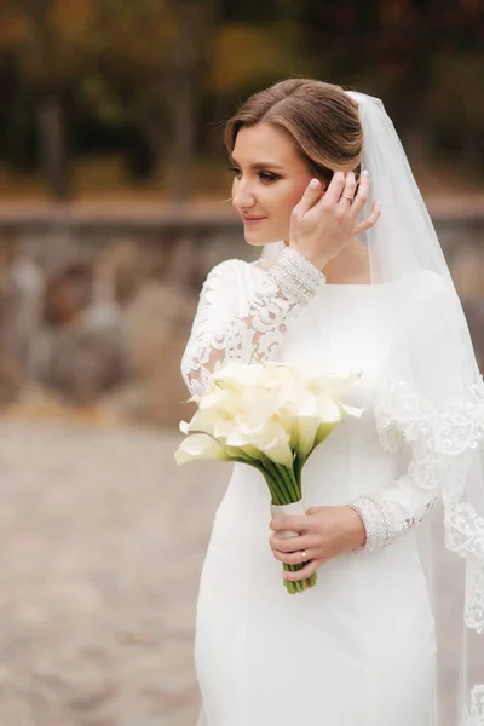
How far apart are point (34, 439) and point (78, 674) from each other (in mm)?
4592

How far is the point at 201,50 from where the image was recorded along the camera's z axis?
11.0 metres

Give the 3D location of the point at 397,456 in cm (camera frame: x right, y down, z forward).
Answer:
(32, 19, 222)

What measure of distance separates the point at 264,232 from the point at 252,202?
0.07 m

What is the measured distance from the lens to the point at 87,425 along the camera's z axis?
945cm

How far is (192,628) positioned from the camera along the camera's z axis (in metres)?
4.78

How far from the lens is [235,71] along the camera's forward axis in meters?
10.8

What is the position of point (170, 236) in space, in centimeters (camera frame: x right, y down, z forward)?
(-70, -124, 1068)

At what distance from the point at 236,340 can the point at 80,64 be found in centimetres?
965

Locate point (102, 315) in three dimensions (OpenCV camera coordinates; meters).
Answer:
(-1.34, -0.46, 10.48)

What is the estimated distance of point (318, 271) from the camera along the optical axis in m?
2.03

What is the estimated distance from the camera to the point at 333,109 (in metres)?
2.14

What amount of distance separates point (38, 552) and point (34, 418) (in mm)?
3877

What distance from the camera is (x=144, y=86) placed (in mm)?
11047

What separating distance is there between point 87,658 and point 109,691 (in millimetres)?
318

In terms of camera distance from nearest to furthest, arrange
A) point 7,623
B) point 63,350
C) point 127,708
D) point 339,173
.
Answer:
1. point 339,173
2. point 127,708
3. point 7,623
4. point 63,350

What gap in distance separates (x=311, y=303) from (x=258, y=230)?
0.18 m

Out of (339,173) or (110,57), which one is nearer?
(339,173)

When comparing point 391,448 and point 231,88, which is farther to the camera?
point 231,88

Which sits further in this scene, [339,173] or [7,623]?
[7,623]

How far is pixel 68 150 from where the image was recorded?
11156 millimetres

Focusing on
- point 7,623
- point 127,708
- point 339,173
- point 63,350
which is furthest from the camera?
point 63,350

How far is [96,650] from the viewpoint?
14.8 feet
